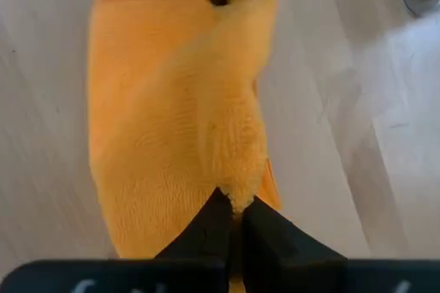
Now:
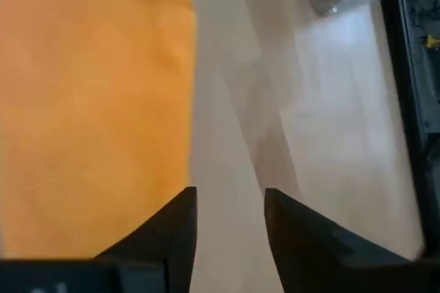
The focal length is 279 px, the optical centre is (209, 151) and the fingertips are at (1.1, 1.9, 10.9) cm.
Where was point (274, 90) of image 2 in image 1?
[366, 99]
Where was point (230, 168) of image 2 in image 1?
[323, 180]
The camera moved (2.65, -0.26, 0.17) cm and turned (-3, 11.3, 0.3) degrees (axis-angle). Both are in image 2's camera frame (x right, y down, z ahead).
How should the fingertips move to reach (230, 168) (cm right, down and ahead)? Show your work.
In image 1: (323, 180)
Lens distortion: small
Corrected for the turn = (323, 180) rotated by (3, -11.3, -0.3) degrees = (263, 164)
Disparity in x = 263 - 230 = 33 px
Pixels from centre = 263 - 209 = 54 px
Depth = (focal length * move right - pixels from centre * move ahead) / disparity = (279 * 2.65 - 54 * 0.17) / 33 = (739.35 - 9.18) / 33 = 730.17 / 33 = 22.1 cm
Right of the camera = (x - centre x) * depth / focal length = (230 - 209) * 22.1 / 279 = 1.7 cm
Down from the camera = (y - centre y) * depth / focal length = (168 - 151) * 22.1 / 279 = 1.3 cm
Offset = (right, down, depth) - fingertips = (1.7, 1.3, 22.1) - (1.1, 1.9, 10.9) = (0.6, -0.6, 11.2) cm
Between the fingers? no
